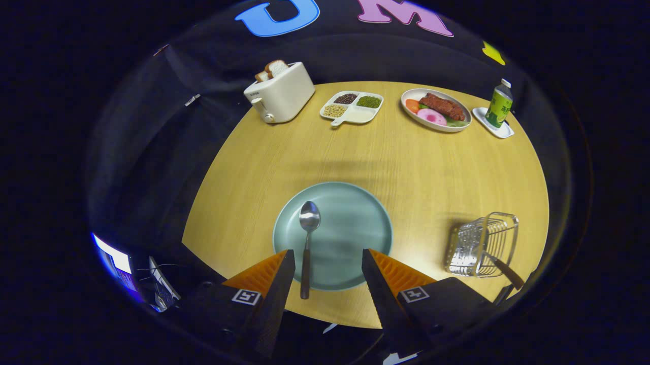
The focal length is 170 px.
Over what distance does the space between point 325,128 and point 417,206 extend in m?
0.316

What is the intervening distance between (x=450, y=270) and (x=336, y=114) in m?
0.477

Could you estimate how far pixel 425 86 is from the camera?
16.23 inches

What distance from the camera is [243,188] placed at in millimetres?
396

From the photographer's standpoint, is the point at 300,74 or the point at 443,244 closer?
the point at 443,244

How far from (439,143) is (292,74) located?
466 millimetres

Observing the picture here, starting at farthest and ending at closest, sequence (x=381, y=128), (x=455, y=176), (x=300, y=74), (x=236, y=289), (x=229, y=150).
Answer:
(x=229, y=150)
(x=300, y=74)
(x=381, y=128)
(x=455, y=176)
(x=236, y=289)

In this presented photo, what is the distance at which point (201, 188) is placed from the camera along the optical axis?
465 mm

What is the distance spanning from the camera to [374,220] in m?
0.263

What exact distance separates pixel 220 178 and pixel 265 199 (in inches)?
9.32

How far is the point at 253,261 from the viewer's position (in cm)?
29.7

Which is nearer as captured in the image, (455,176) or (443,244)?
(443,244)

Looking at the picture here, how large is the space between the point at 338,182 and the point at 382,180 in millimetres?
84

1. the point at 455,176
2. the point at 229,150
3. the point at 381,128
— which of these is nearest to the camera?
the point at 455,176

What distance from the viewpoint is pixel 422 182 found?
0.908 ft

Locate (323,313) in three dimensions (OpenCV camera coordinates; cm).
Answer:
(-1.2, 25.0, 21.1)

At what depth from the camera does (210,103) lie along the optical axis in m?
0.691

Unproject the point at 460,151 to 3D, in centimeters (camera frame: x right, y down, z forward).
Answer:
(29.0, -9.5, 27.6)

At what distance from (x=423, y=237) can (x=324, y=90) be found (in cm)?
62.3

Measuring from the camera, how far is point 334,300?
0.726 ft

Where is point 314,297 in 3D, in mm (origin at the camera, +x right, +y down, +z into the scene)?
(-27, 219, 233)

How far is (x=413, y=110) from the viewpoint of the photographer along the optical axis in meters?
0.347

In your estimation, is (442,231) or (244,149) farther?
(244,149)
